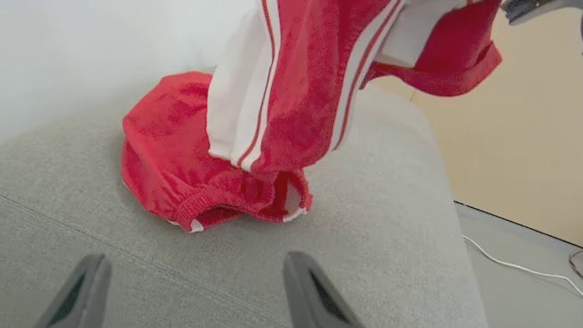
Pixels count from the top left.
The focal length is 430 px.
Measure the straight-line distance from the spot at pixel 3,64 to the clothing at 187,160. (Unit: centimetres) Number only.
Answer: 35.1
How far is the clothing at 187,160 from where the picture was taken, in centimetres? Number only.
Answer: 38.8
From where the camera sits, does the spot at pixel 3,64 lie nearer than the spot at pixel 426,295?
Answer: Nope
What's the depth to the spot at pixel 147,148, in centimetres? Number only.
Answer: 39.1
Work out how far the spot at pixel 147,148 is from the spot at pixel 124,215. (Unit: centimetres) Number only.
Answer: 6.7
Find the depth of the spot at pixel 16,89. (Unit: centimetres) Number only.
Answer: 56.8
